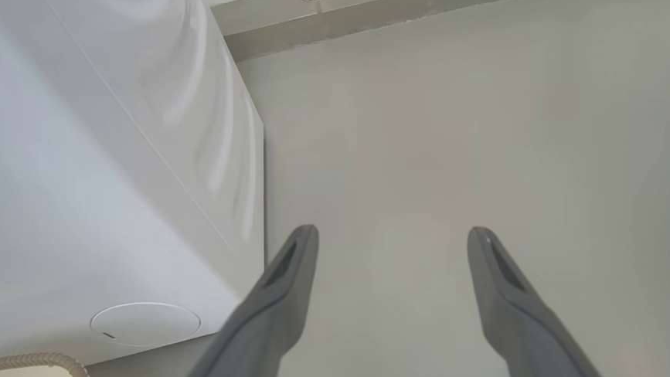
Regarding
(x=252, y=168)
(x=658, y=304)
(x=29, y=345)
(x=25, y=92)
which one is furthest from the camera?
(x=252, y=168)

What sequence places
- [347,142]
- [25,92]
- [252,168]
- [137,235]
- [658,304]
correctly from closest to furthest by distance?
[25,92] → [137,235] → [658,304] → [252,168] → [347,142]

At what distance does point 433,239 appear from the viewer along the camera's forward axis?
0.532 metres

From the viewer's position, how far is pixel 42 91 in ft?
0.819

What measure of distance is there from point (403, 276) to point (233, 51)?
0.817 m

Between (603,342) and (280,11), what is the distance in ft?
3.462

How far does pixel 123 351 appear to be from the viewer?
47.9cm

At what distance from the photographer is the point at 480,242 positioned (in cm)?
9.5

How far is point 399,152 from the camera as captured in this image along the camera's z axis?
0.682m

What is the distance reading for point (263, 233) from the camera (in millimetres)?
621

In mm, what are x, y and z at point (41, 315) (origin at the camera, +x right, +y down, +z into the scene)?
(-296, 129, 404)

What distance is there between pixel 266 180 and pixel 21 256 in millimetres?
399

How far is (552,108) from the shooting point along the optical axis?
2.188 ft

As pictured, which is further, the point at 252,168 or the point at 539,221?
the point at 252,168

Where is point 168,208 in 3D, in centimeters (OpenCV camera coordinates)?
(-14.2, 1.8, 34.2)

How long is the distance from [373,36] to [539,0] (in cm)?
45.9

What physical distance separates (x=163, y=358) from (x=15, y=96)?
1.212 feet

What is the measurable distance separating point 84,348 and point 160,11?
39.2cm

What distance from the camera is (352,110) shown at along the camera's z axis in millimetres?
803

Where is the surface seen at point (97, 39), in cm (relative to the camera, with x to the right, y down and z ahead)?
(-17.3, -10.9, 29.9)

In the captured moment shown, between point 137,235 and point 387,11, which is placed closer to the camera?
point 137,235

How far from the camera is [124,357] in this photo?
19.94 inches

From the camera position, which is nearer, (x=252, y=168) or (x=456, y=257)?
(x=456, y=257)
